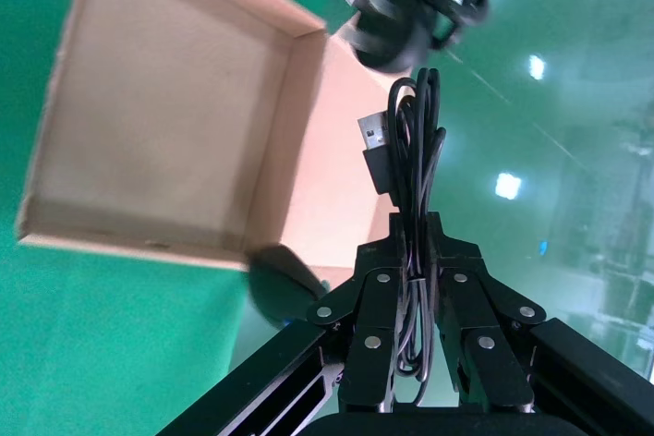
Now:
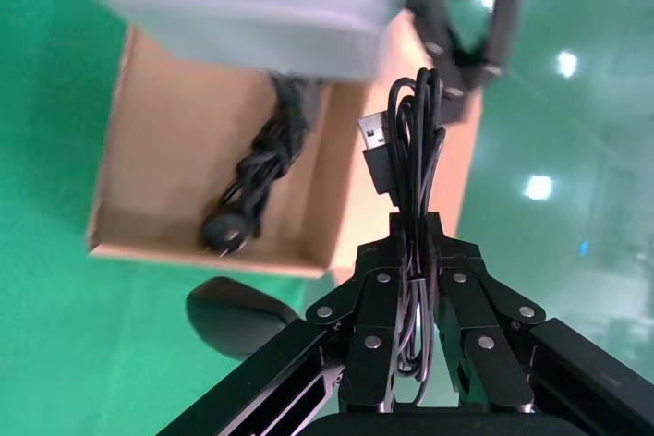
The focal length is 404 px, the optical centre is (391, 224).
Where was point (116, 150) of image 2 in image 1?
[50, 139]
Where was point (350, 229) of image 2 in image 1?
[300, 225]
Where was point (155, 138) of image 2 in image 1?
[94, 128]
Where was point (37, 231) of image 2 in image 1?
out of view
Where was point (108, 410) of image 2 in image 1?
[38, 408]
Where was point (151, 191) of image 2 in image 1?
[90, 183]
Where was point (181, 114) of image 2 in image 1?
[123, 104]
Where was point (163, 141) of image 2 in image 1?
[103, 132]
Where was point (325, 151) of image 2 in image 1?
[277, 146]
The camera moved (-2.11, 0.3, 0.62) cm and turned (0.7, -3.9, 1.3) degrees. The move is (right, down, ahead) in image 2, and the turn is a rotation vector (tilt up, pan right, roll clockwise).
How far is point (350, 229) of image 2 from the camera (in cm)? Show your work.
In image 1: (300, 225)
Lens distortion: small
With the camera's turn undone = (300, 225) rotated by (-0.7, 3.9, -1.3) degrees = (329, 232)
Disparity in x = 329 − 350 = -21 px
Pixels from centre = 329 − 391 = -62 px
Depth = (focal length × move right − pixels from centre × move ahead) / disparity = (404 × (-2.11) − (-62) × 0.62) / (-21) = (-852.44 − (-38.44)) / (-21) = -814 / (-21) = 38.8 cm
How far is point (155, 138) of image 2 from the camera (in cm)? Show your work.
In image 1: (94, 128)
Lens distortion: small
With the camera's turn undone = (94, 128) rotated by (-0.7, 3.9, -1.3) degrees = (133, 144)
Disparity in x = 133 − 155 = -22 px
Pixels from centre = 133 − 391 = -258 px
Depth = (focal length × move right − pixels from centre × move ahead) / disparity = (404 × (-2.11) − (-258) × 0.62) / (-22) = (-852.44 − (-159.96)) / (-22) = -692.48 / (-22) = 31.5 cm
